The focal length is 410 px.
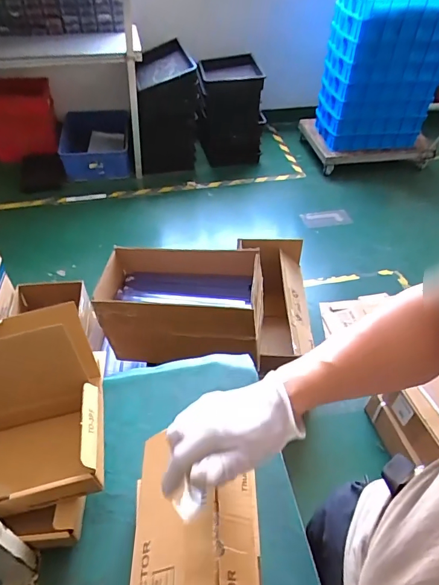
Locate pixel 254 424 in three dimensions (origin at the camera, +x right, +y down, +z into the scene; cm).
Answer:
(3.4, 12.8, 40.2)

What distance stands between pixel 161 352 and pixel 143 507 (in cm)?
78.8

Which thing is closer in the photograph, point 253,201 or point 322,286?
point 322,286

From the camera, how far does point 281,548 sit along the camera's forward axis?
633mm

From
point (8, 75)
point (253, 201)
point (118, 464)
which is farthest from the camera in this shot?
point (253, 201)

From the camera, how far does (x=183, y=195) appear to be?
271.1 cm

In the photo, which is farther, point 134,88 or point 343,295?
point 134,88

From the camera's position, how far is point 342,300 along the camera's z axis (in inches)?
80.79

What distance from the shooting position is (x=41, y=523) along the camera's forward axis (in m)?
0.601

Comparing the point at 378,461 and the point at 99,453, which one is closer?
the point at 99,453

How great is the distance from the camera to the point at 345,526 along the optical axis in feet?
1.945

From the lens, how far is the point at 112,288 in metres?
1.394

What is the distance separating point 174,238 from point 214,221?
11.43 inches

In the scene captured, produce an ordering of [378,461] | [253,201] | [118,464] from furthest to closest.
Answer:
[253,201] → [378,461] → [118,464]

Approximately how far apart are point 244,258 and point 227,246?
1.582 metres

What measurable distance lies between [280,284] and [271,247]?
0.621 ft

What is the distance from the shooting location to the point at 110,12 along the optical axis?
7.967ft

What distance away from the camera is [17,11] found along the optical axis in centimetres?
227.9

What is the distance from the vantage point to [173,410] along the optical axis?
823 millimetres

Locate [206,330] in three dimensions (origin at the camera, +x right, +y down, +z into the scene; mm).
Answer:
(-38, 111, 1205)

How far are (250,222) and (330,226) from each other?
525 millimetres

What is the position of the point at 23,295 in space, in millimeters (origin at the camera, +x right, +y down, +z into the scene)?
(-766, 11, 1616)

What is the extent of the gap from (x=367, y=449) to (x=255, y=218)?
1.724 meters
